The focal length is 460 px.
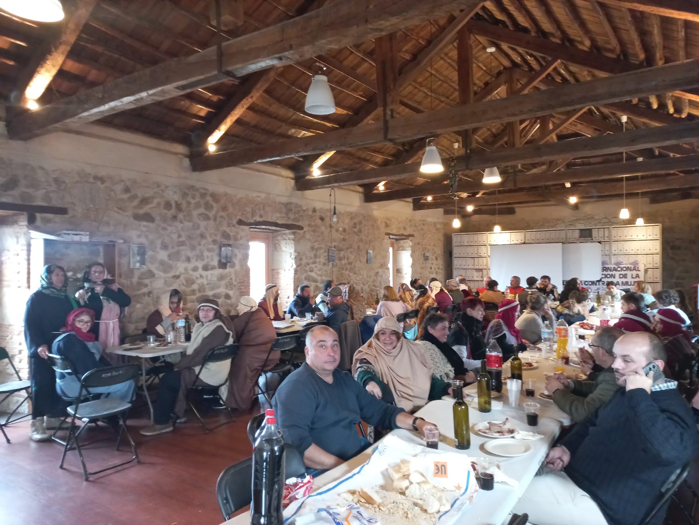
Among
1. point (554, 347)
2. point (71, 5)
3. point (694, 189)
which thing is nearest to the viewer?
point (71, 5)

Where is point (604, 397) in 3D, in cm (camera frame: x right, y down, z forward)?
(124, 66, 225)

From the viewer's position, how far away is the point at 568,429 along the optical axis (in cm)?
308

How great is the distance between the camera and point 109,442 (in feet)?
13.1

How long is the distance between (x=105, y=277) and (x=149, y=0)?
288 cm

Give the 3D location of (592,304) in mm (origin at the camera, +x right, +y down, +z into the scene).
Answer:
(3949, 686, 7535)

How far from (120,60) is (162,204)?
180cm

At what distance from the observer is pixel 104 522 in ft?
8.99

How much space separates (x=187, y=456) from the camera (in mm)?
3707

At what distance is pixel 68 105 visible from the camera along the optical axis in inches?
163

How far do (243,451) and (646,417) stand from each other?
9.92 feet

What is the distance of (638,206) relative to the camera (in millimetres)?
11422

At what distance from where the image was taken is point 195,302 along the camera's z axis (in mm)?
6465

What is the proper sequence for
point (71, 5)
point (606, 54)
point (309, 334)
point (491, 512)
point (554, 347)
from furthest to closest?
1. point (606, 54)
2. point (554, 347)
3. point (71, 5)
4. point (309, 334)
5. point (491, 512)

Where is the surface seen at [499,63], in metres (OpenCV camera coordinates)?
(2.55, -3.39, 7.89)

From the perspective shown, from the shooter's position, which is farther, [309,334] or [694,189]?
[694,189]

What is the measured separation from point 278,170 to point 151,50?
328cm

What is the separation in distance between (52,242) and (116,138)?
1.44 meters

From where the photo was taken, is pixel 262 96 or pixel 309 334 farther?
pixel 262 96

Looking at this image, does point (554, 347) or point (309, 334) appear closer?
point (309, 334)

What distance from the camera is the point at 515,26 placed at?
6363mm

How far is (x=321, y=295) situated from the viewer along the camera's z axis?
6672 millimetres

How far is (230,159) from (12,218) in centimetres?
248
